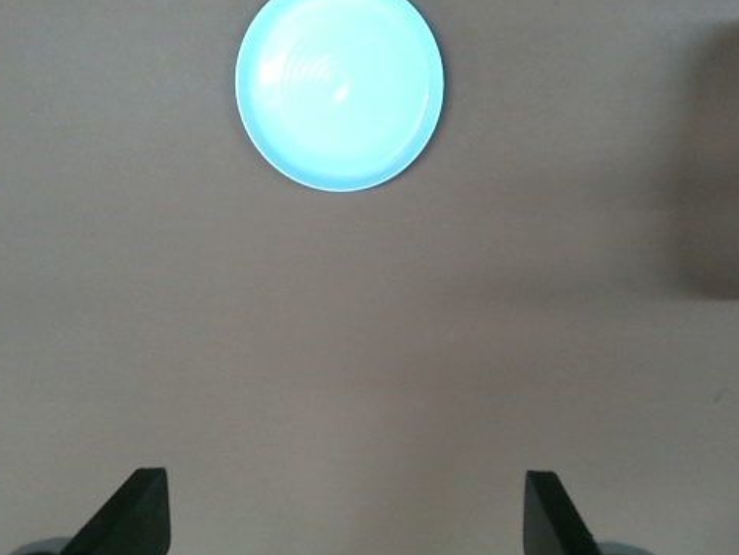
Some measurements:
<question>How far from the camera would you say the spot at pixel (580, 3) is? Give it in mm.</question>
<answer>521</answer>
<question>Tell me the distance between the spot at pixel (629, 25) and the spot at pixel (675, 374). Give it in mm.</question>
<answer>342</answer>
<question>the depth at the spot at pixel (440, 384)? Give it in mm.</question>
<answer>623</answer>
